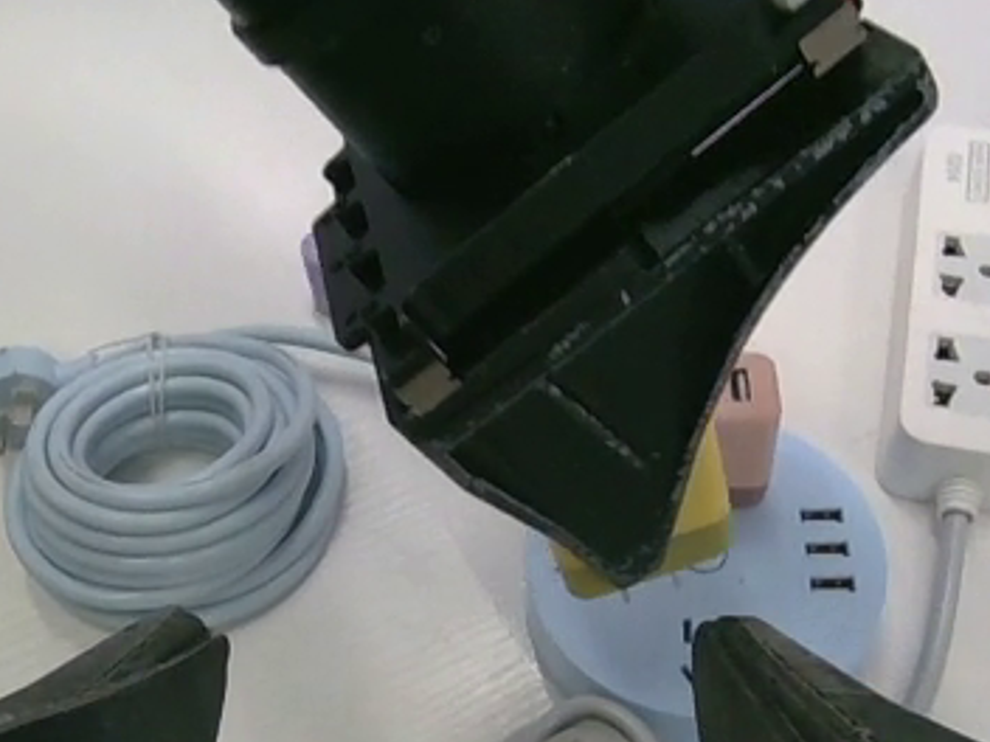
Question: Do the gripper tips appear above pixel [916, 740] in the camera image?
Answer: Yes.

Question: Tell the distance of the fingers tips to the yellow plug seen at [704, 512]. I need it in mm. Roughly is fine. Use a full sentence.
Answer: From the fingertips, the distance to the yellow plug seen at [704, 512] comes to 109mm.

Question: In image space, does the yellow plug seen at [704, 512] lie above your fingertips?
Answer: Yes.

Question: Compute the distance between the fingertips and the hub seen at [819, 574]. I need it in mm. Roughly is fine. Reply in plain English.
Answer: Straight-line range from the fingertips to the hub seen at [819, 574]: 201mm.

